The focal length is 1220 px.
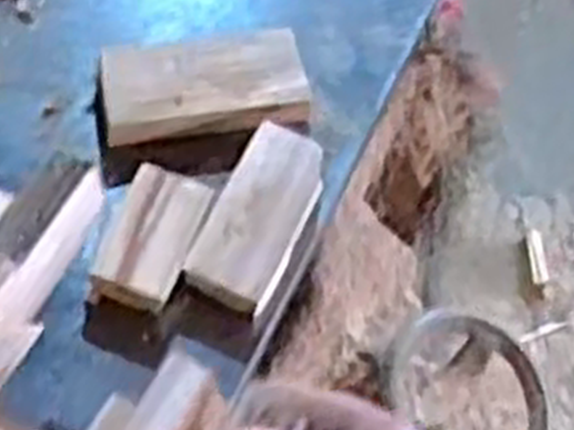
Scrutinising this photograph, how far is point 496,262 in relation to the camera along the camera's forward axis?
5.357 ft

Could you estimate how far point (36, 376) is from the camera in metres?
0.543

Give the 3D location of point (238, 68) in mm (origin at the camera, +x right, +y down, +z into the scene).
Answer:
(-25, -74, 619)

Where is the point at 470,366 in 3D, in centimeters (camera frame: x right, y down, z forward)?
(9.9, 8.2, 67.6)

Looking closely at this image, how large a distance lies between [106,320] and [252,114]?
0.131m

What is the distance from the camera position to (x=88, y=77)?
64.2cm

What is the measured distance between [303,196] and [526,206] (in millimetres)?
1169

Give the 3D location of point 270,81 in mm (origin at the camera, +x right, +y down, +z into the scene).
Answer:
(-9, -68, 620)

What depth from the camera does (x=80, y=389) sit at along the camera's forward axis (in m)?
0.544

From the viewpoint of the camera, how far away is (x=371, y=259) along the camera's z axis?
68.3 cm

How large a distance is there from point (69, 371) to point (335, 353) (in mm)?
153

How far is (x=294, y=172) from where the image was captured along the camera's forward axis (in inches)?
23.36

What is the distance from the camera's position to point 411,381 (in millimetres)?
644

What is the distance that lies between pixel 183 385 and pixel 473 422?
30.7cm

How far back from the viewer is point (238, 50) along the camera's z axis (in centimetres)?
62.6

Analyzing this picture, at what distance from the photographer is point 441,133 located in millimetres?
774

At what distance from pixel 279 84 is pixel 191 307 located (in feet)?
0.421
